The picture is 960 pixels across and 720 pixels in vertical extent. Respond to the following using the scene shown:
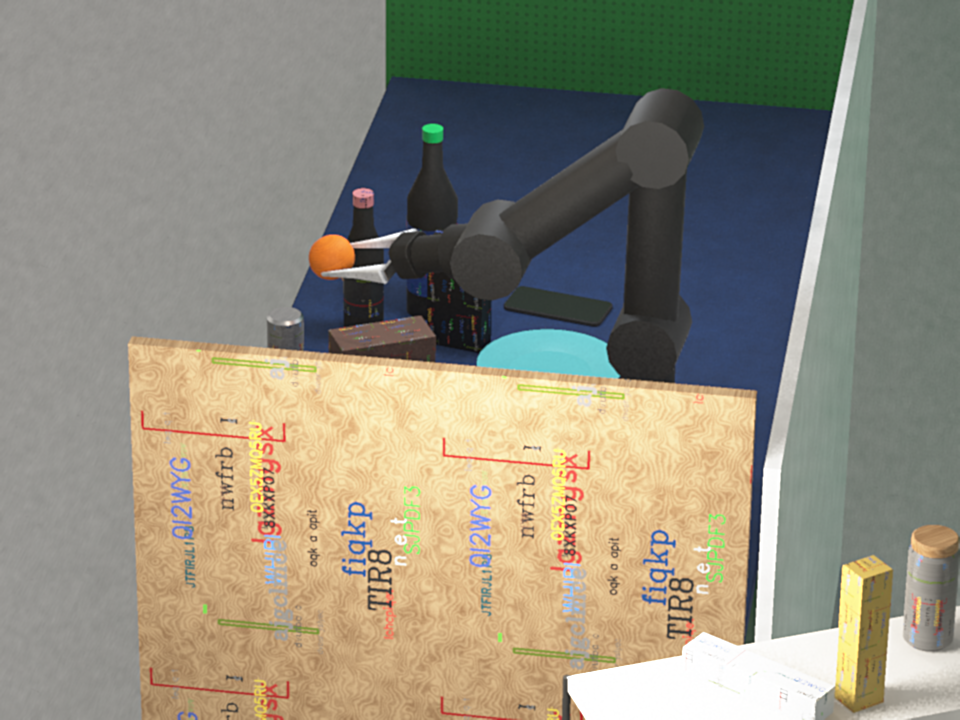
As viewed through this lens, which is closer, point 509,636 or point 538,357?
point 509,636

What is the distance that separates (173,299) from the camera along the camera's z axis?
7866 mm

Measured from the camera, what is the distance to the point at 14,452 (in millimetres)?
7323

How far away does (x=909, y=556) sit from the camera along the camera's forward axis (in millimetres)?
4582

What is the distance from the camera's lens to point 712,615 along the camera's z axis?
16.261 ft

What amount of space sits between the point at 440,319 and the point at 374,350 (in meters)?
0.169

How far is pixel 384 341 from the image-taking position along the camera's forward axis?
18.626 feet

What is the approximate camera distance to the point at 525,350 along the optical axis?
5802 millimetres

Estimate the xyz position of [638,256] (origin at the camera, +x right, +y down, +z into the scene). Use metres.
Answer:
(0.217, -0.141, 5.371)

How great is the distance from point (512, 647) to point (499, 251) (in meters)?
0.577

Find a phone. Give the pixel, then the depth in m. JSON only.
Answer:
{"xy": [558, 306], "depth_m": 5.921}

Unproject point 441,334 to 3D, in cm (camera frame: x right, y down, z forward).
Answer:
(-5.7, -3.8, 581.4)

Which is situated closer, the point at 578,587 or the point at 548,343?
the point at 578,587

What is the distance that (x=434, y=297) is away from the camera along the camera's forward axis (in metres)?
5.789

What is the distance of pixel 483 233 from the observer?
528.6 centimetres

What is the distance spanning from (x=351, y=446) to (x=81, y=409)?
8.580 feet

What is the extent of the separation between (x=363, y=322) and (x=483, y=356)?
0.192 meters
